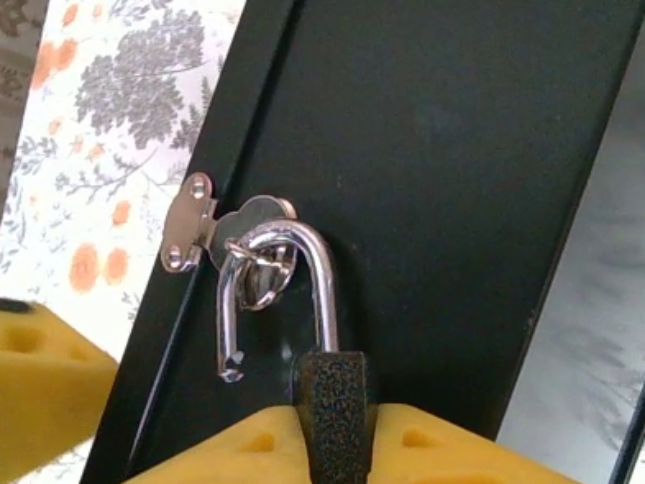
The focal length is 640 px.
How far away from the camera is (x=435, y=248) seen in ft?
0.352

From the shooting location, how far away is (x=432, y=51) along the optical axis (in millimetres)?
113

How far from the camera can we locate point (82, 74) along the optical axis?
1.743ft

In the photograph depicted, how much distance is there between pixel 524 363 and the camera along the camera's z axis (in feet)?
0.322

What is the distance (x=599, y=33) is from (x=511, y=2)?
0.053 ft

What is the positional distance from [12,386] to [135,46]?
387mm

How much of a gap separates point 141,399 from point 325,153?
0.067 metres

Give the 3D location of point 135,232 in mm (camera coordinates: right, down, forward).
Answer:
(-131, -7, 451)

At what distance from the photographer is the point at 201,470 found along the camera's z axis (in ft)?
0.245

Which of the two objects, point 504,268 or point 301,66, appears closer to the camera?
point 504,268

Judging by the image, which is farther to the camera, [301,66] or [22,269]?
[22,269]

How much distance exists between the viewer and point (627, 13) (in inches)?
3.70

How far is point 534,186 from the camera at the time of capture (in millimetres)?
99

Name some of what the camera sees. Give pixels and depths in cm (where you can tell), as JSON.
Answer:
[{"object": "small silver hasp plate", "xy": [196, 222], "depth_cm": 13.7}, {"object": "staple ring", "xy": [263, 268]}]

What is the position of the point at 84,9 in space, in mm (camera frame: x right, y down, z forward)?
(-209, -204, 548)

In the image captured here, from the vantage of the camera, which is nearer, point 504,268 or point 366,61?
point 504,268

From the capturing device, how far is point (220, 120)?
140 mm
